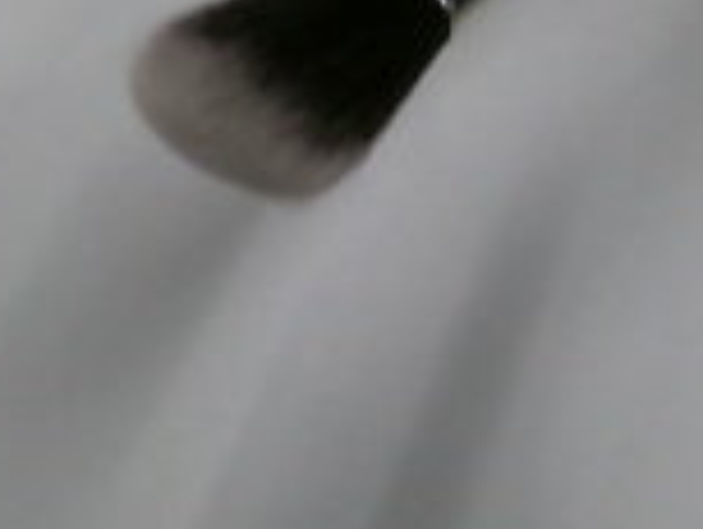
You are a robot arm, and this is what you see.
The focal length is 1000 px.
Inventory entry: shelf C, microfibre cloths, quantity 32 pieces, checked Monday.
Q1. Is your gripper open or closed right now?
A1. Can't tell; no gripper is in view

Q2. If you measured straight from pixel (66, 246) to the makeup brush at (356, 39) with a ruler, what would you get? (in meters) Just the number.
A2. 0.079

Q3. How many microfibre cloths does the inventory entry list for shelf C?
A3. The entry lists 32 pieces.

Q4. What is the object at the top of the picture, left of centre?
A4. A makeup brush

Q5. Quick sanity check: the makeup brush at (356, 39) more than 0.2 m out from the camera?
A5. No

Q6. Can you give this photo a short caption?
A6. Makeup brush against a pale grey background

